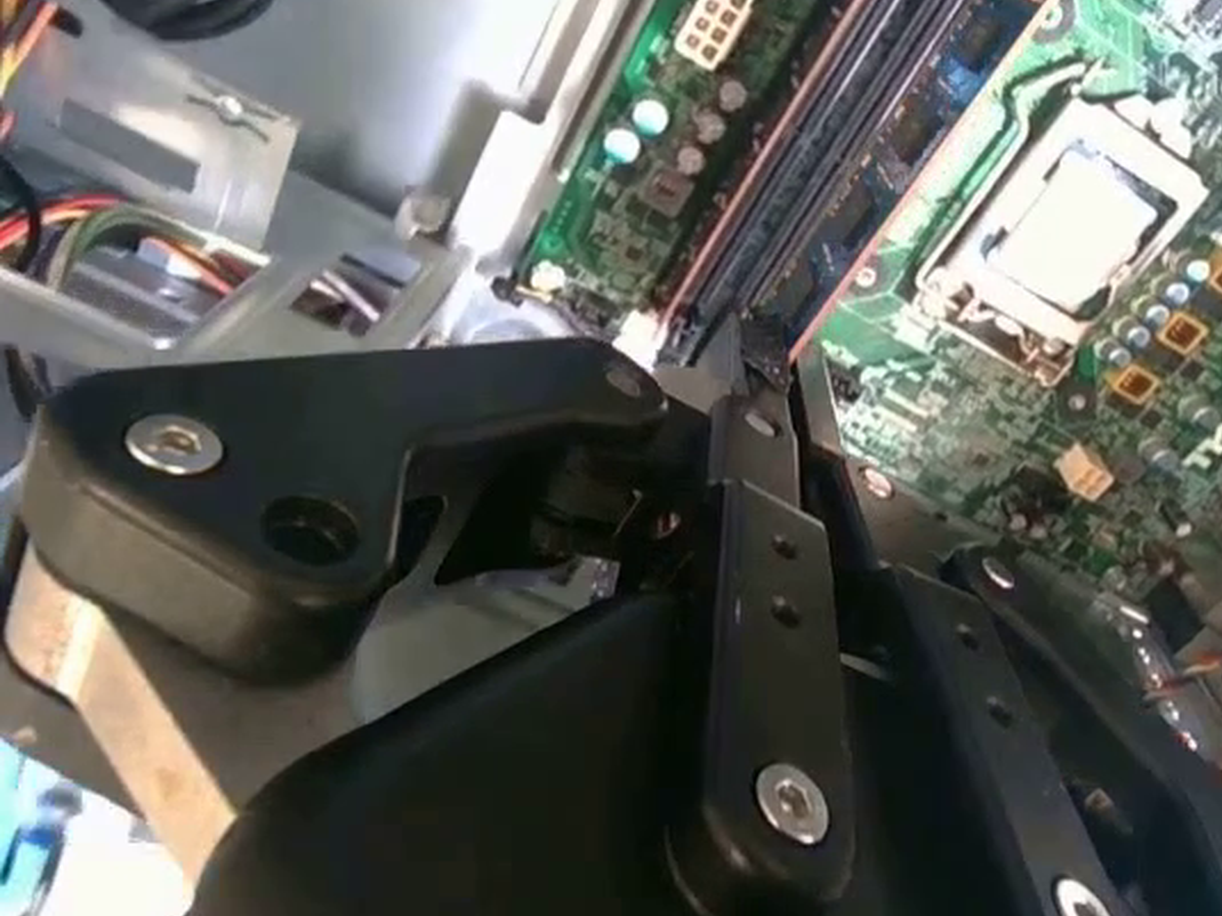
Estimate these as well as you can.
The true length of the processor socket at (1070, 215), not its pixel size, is 0.066 m.
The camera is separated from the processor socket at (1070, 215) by 0.229 m.
